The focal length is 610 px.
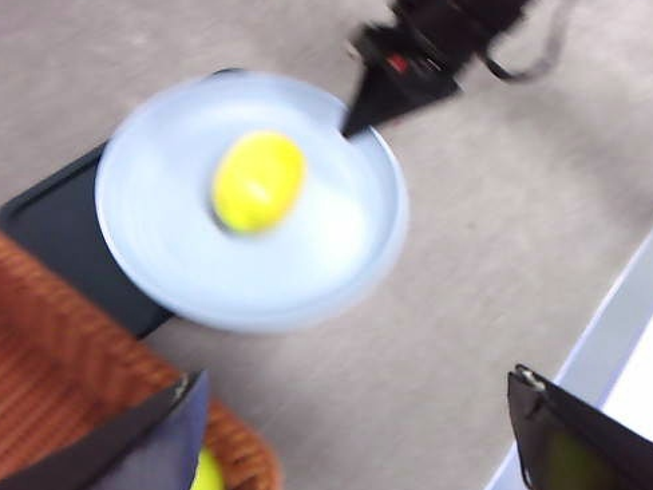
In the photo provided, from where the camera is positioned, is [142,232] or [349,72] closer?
[142,232]

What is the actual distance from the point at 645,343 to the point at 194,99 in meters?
0.417

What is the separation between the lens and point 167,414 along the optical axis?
0.091m

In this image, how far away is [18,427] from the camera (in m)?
0.409

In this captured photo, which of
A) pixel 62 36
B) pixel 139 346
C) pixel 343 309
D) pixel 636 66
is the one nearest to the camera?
pixel 139 346

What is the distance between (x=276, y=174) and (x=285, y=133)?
81 millimetres

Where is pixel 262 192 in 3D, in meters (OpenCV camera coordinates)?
(-0.044, -0.037, 0.429)

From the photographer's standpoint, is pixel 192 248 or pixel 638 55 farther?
pixel 638 55

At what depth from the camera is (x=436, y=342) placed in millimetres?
470

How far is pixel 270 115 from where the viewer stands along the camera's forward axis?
50.8 cm

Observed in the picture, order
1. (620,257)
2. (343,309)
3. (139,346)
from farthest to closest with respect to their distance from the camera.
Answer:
(620,257)
(343,309)
(139,346)

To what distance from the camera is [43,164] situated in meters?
0.535

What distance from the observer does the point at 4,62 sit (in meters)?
0.597

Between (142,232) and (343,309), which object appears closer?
(142,232)

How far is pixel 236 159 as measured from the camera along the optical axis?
16.83 inches

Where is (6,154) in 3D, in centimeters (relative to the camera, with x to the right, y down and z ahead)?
(-27.2, -7.6, 53.8)

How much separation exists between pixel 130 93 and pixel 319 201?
9.12 inches

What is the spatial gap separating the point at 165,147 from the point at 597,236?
37.9 cm

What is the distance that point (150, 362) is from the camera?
0.380 meters

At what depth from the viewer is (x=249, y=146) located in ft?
1.415

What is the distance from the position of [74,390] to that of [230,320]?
117mm

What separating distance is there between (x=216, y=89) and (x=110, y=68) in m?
0.157

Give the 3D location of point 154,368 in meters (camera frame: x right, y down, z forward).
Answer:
(-0.105, 0.076, 0.378)
